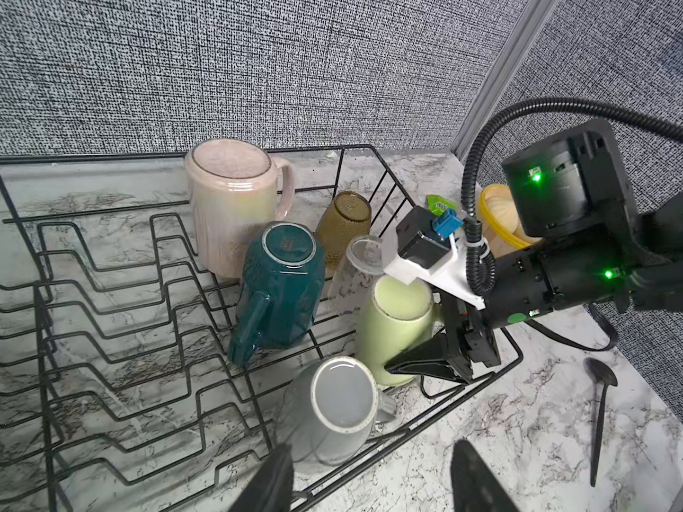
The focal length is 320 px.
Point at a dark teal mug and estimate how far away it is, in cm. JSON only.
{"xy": [282, 282], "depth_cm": 26.0}
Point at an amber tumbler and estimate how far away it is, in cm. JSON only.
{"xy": [345, 221], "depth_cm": 37.2}
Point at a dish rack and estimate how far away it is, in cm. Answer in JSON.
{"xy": [121, 428], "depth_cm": 27.4}
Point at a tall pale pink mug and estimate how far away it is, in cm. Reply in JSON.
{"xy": [231, 170], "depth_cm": 29.4}
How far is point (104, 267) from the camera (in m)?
0.344
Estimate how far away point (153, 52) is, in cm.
40.8
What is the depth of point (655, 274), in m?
0.196
